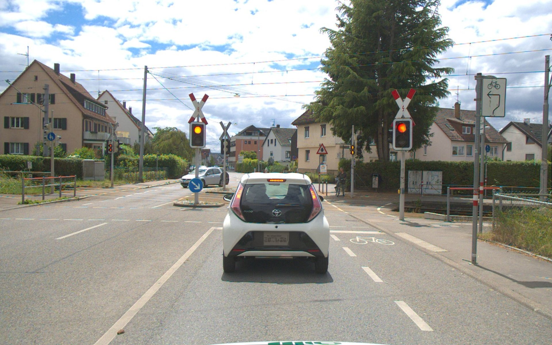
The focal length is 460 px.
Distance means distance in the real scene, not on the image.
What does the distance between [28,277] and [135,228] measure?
5239 millimetres

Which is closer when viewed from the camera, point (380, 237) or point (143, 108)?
point (380, 237)

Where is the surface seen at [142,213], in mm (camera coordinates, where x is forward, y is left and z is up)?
(15599, 4626, -1395)

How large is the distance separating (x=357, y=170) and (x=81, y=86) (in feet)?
180

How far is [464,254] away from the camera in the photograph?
871cm

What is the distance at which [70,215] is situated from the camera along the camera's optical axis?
14.8 metres

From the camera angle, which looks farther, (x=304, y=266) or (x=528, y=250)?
(x=528, y=250)

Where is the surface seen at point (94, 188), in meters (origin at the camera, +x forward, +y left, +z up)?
(31.51, 12.64, -1.19)

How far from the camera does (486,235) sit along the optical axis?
10519mm

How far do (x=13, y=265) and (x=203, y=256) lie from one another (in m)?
2.94

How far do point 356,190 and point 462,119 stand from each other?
40511 millimetres

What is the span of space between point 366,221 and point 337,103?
14.4 m

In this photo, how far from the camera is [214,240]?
9937 millimetres

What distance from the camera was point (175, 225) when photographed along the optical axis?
41.6ft

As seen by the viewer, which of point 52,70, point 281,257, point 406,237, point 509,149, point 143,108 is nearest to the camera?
point 281,257

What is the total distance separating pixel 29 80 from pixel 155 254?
54.6 m

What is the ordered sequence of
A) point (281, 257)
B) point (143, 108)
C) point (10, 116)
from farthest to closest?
1. point (10, 116)
2. point (143, 108)
3. point (281, 257)

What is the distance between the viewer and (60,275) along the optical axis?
6.56 meters

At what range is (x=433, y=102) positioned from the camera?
26.8 meters

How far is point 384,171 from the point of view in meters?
29.7

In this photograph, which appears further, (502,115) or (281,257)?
(502,115)

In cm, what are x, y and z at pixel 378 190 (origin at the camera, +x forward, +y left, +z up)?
(2983, -629, -128)

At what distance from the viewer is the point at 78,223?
12812 mm
